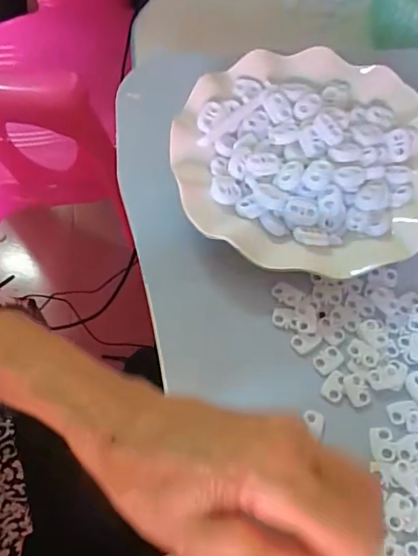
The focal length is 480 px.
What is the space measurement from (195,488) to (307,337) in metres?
0.14

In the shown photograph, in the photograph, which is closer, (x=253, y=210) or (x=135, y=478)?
(x=135, y=478)

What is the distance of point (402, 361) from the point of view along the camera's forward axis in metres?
0.28

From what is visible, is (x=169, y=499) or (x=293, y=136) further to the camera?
(x=293, y=136)

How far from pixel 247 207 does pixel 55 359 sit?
15.0 cm

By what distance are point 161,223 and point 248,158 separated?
0.16 m

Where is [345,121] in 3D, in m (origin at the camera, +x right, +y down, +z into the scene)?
(0.090, -0.102, 0.335)

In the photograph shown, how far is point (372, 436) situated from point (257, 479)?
122 mm

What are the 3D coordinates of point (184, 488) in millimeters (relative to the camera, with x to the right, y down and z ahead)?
(-9, 77, 169)

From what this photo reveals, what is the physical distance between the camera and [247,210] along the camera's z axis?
31.0cm

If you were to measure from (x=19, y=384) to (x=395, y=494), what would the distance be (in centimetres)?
19.9

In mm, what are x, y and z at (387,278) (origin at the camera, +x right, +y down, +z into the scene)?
(113, 2, 309)

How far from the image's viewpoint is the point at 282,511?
0.16 m

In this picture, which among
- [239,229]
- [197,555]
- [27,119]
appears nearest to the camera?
[197,555]

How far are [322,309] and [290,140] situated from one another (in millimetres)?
118

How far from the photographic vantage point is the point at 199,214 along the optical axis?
299 millimetres

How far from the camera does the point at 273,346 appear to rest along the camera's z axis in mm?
289

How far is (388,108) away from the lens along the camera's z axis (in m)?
0.35

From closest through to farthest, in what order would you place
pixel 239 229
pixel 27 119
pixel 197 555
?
1. pixel 197 555
2. pixel 239 229
3. pixel 27 119

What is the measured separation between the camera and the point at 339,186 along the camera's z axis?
31.2 centimetres

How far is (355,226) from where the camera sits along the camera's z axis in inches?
12.03

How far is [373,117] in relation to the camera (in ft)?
1.14

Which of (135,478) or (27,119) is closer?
(135,478)
